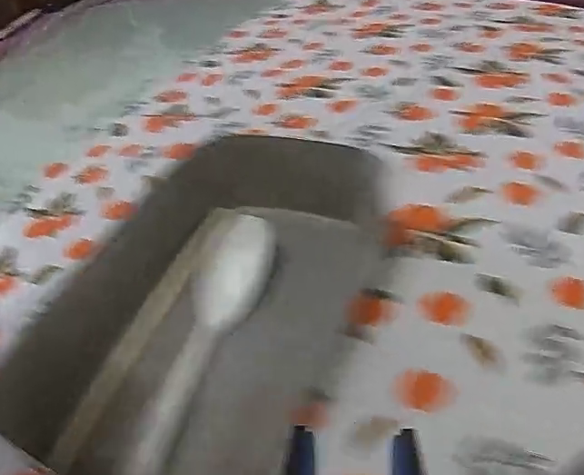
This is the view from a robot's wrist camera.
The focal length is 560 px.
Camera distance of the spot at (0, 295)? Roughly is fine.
35 centimeters
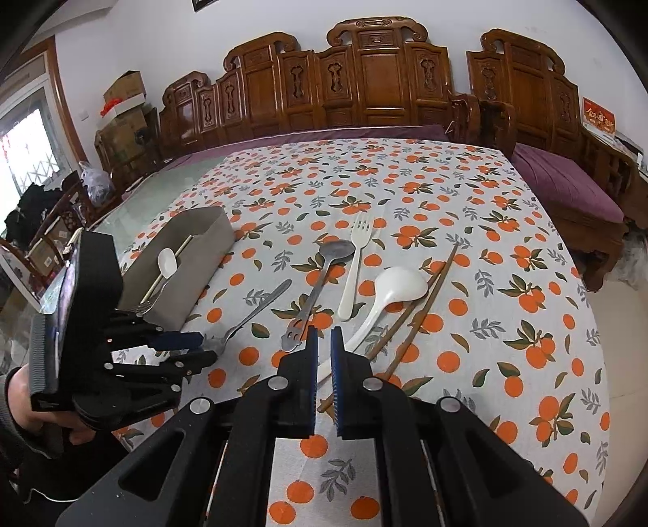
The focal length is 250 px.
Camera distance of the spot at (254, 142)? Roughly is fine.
124 centimeters
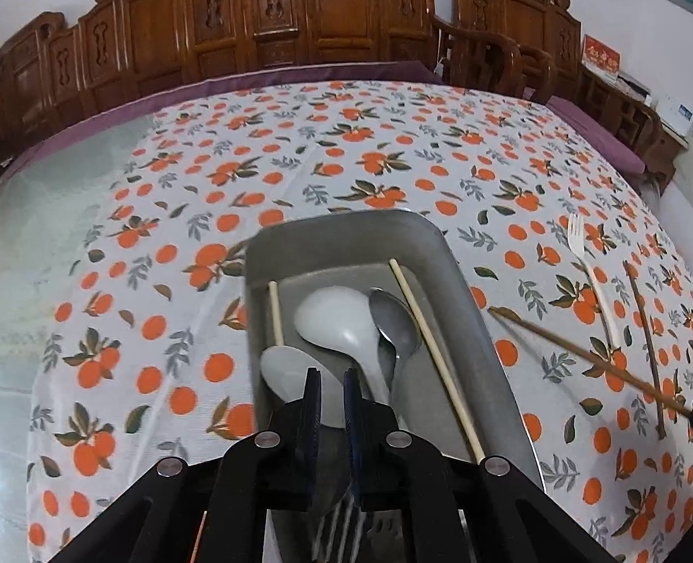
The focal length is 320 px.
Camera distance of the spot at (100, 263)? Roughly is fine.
24 centimeters
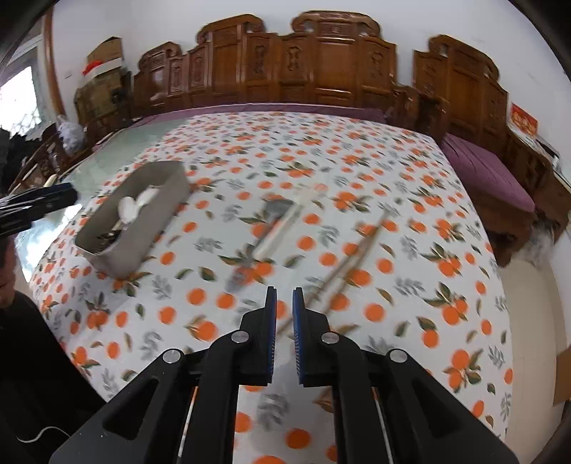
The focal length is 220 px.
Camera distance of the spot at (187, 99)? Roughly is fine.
129 centimeters
